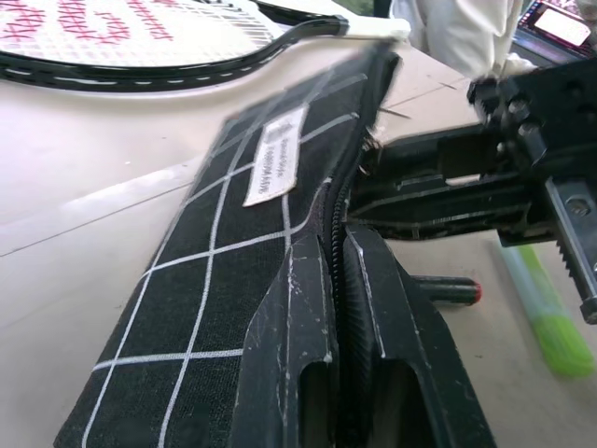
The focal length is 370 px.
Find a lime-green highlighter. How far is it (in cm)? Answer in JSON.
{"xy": [566, 354], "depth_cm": 20.6}
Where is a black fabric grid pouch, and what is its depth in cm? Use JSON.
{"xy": [193, 372], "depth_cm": 10.8}
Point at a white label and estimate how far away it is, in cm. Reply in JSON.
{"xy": [276, 156], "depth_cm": 15.1}
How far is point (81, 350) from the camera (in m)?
0.152
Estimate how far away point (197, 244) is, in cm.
14.9
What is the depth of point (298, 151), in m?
0.141
